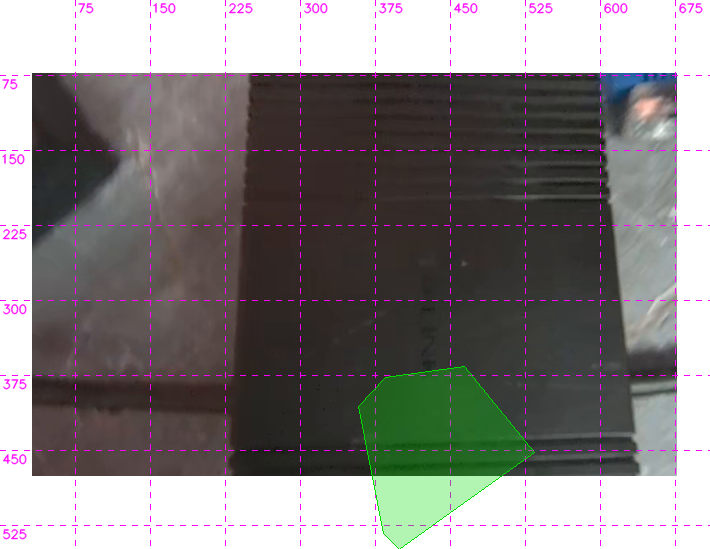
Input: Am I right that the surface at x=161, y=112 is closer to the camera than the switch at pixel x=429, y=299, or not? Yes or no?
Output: No.
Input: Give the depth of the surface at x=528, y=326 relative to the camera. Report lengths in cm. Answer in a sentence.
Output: The depth at the surface at x=528, y=326 is 8.8 cm.
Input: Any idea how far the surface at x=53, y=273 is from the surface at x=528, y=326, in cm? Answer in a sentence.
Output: The segment joining the surface at x=53, y=273 and the surface at x=528, y=326 has a length of 13.3 cm.
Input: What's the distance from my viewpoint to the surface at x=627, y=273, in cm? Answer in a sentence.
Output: The surface at x=627, y=273 sits 13.0 cm from the camera.
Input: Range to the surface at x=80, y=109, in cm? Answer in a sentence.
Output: The picture puts the surface at x=80, y=109 at a depth of 17.1 cm.
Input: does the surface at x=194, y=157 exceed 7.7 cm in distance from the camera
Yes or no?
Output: Yes.
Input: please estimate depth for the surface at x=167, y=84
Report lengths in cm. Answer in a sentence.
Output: The surface at x=167, y=84 lies at roughly 16.7 cm from the camera.
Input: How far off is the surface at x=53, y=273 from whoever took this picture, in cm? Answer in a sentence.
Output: Seen from the camera, the surface at x=53, y=273 lies at a depth of 16.5 cm.
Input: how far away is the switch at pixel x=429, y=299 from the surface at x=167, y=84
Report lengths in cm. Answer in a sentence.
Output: The distance from the surface at x=167, y=84 to the switch at pixel x=429, y=299 is 11.0 cm.
